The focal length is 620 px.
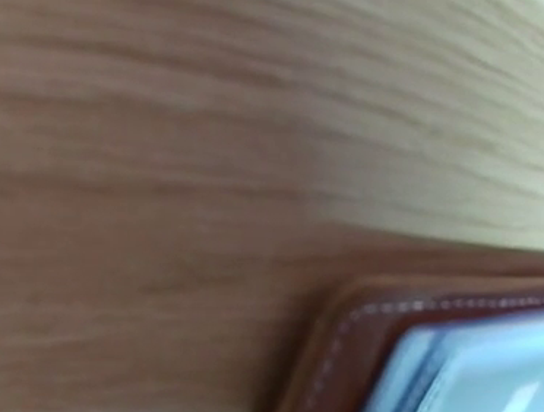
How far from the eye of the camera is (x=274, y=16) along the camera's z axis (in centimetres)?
5.5

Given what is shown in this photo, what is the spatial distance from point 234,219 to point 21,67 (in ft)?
0.09

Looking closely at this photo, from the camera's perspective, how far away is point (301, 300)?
0.242 ft

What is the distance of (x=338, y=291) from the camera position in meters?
0.08

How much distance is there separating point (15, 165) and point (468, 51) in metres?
0.05

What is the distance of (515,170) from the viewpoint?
0.278 feet

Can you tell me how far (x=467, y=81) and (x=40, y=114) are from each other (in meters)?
0.05

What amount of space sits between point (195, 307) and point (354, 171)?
0.076 feet

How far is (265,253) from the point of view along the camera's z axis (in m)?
0.07

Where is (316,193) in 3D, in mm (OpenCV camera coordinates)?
(5, -1, 67)

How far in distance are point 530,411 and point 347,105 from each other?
0.08m

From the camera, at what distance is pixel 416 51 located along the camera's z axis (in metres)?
0.07

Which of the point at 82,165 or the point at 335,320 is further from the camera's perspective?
the point at 335,320

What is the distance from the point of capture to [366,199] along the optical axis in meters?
0.07

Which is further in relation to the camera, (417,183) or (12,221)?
(417,183)

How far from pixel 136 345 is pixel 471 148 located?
0.05 metres

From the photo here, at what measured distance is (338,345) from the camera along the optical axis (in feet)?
0.24

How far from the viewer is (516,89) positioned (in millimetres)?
77

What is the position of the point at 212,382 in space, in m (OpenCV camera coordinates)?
(-0.007, 0.021, 0.073)

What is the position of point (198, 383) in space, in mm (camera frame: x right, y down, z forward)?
(-9, 21, 72)
